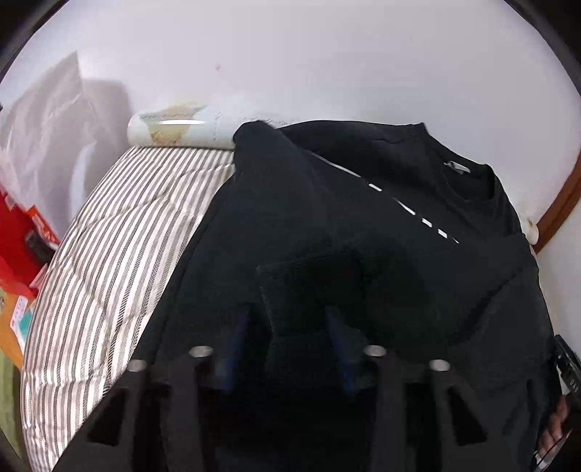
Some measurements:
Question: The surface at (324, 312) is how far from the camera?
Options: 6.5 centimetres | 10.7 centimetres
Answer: 10.7 centimetres

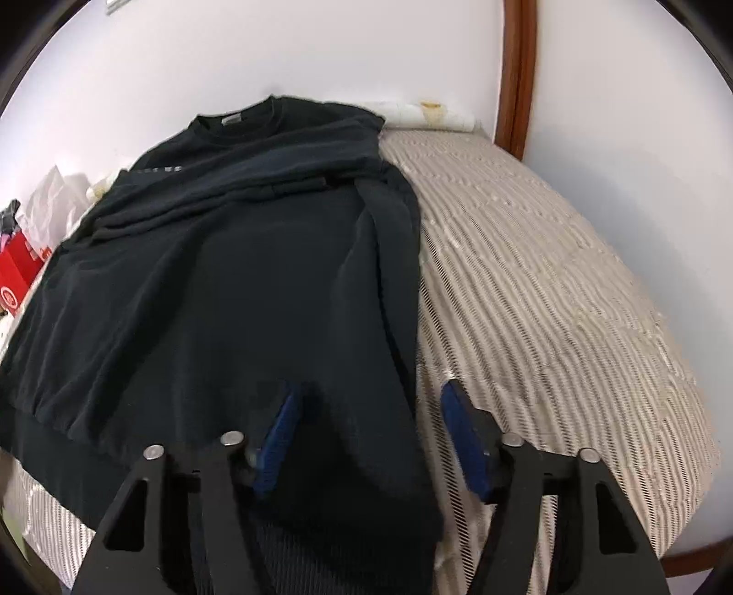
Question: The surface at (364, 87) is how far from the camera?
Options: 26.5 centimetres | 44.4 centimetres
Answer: 44.4 centimetres

